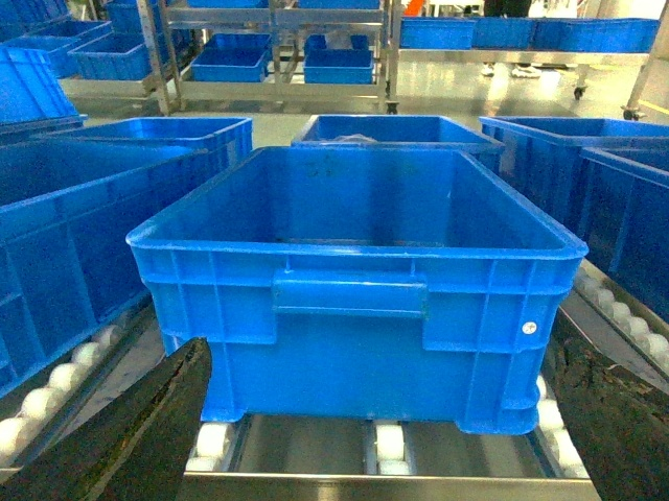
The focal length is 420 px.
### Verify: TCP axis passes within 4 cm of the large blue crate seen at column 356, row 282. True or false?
false

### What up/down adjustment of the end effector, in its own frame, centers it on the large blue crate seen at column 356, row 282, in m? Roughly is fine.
down 0.08 m

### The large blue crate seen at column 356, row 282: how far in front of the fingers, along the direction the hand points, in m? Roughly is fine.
~0.15 m

